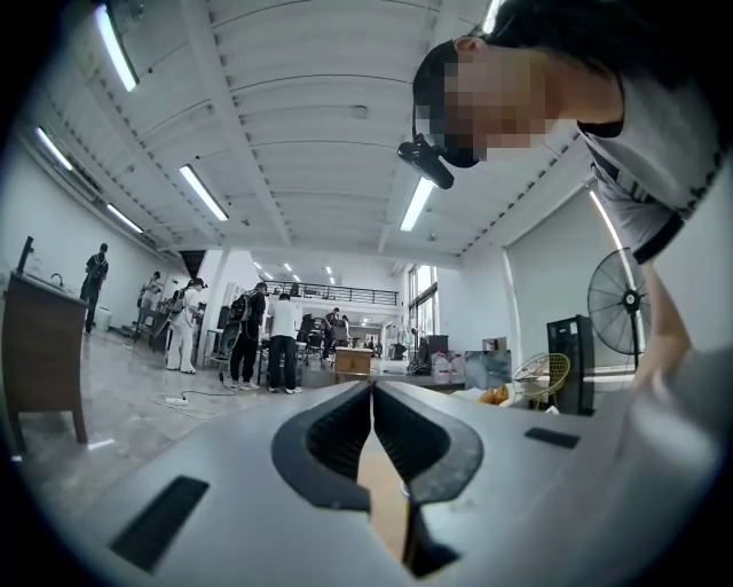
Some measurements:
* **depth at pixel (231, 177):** 6.1 ft
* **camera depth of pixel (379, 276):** 19.8 ft
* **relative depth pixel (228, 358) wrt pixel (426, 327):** -9.5 ft
